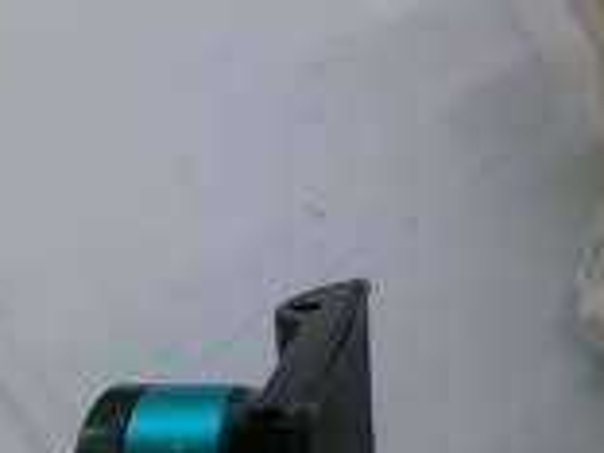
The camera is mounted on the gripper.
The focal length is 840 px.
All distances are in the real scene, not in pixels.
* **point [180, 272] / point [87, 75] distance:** 5.4 cm
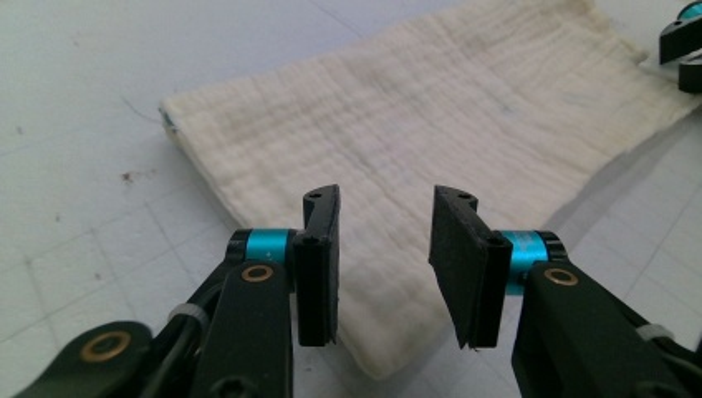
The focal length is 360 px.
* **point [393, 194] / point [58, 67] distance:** 18.5 cm
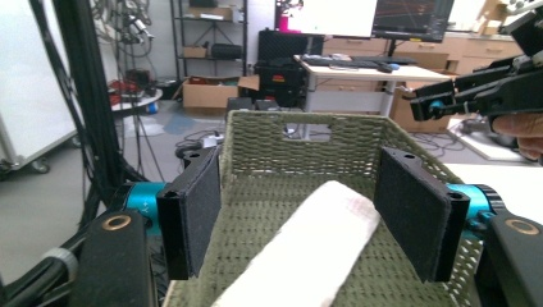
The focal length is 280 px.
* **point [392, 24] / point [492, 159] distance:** 126.4 cm
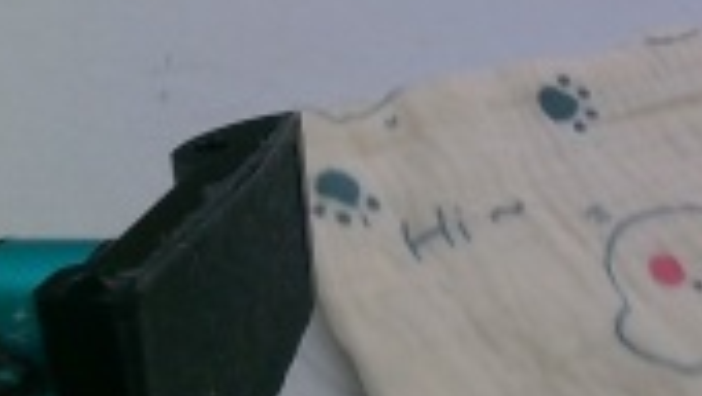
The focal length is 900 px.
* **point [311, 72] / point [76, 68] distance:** 5.2 cm
